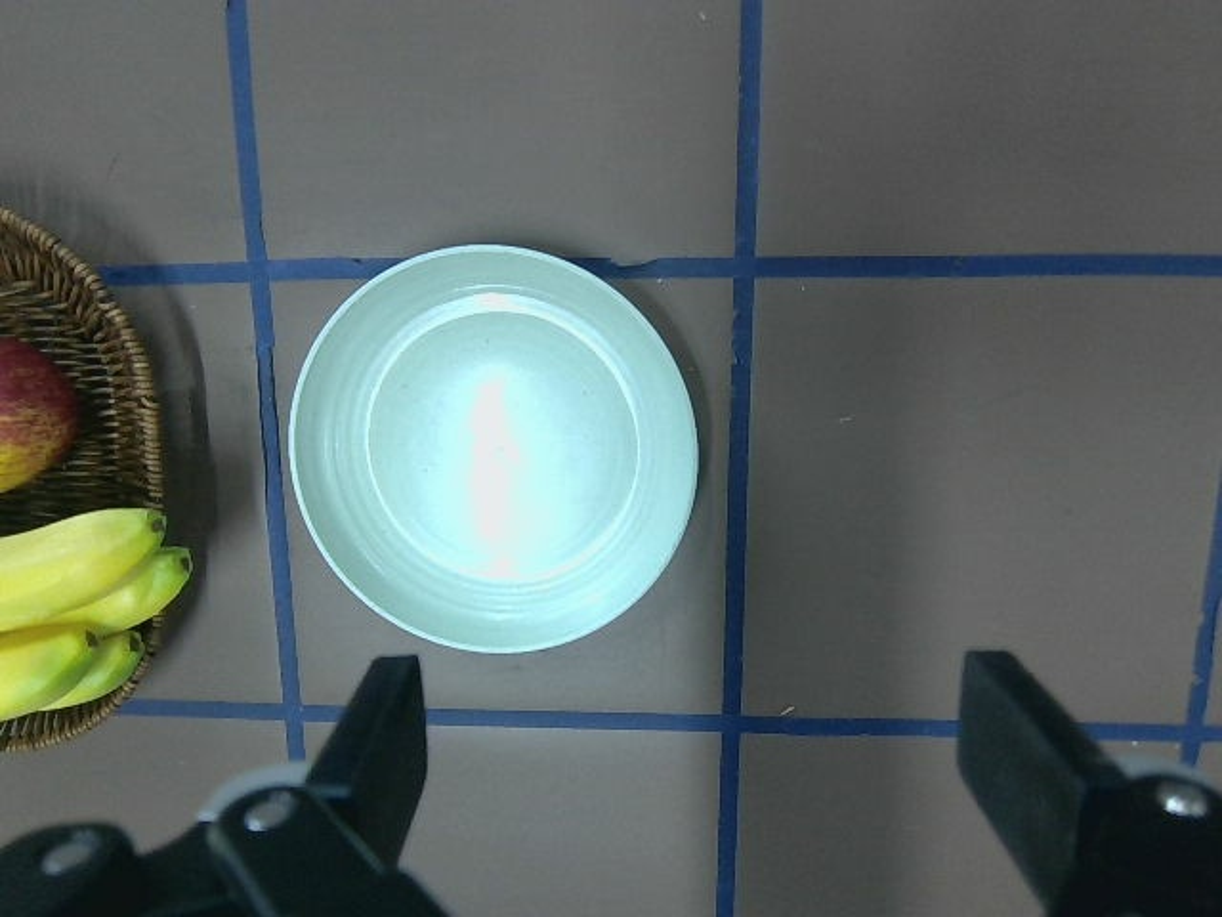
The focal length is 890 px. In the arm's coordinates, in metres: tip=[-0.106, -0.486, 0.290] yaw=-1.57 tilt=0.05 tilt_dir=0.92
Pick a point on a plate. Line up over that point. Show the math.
Plate: pixel (493, 425)
Spot straight below the gripper: (684, 436)
Offset right in the image ≈ -0.093 m
Offset up in the image ≈ 0.005 m
Image right, in the arm's axes = (cos(yaw), sin(yaw)) = (cos(-1.57), sin(-1.57)) = (0.001, -1.000)
Image up, in the arm's axes = (-sin(yaw), cos(yaw)) = (1.000, 0.001)
Move = offset right * image right + offset up * image up = -0.093 * (0.001, -1.000) + 0.005 * (1.000, 0.001) = (0.005, 0.093) m
Goal = tip + move = (-0.106, -0.486) + (0.005, 0.093) = (-0.101, -0.393) m
Length of the move = sqrt(0.005^2 + 0.093^2) = 0.093 m
Lined up before moving (within 0.02 m)? 0.093 >= 0.02, so no
